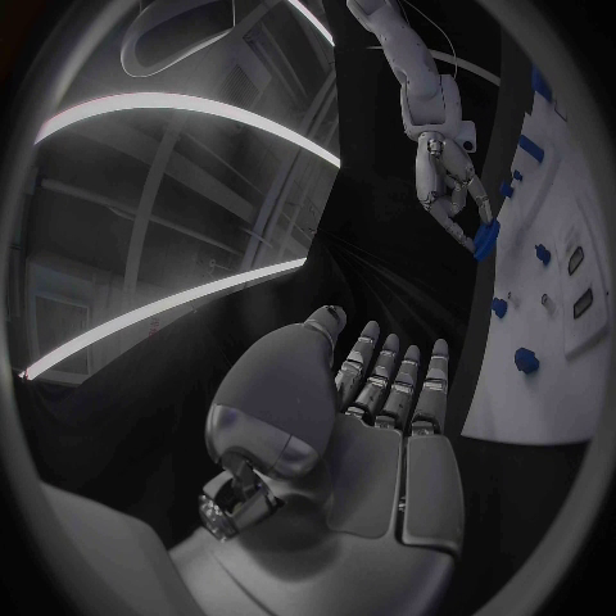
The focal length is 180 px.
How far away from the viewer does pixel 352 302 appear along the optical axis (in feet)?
3.03

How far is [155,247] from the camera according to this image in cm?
157.6

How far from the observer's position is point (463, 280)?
75.7cm

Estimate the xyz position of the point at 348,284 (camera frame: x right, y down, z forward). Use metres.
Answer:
(0.216, -0.115, 1.008)

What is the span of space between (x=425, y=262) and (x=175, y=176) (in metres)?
2.30

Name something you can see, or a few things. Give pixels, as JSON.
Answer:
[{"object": "gear", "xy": [485, 239]}]

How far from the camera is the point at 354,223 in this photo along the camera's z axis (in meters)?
1.22

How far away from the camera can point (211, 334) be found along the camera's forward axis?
2.316ft

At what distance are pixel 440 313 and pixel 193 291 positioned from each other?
1.73 metres

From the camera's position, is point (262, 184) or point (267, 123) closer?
point (267, 123)

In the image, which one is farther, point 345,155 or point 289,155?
point 289,155

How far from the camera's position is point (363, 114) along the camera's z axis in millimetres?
901

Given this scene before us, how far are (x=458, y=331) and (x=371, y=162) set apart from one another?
1.09m

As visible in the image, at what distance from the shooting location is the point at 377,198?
1106 millimetres

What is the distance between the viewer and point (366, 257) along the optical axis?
114.0cm

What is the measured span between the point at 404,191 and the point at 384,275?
488 mm

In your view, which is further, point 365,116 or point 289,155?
point 289,155

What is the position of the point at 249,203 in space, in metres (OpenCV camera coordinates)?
(-0.867, -1.191, 2.233)
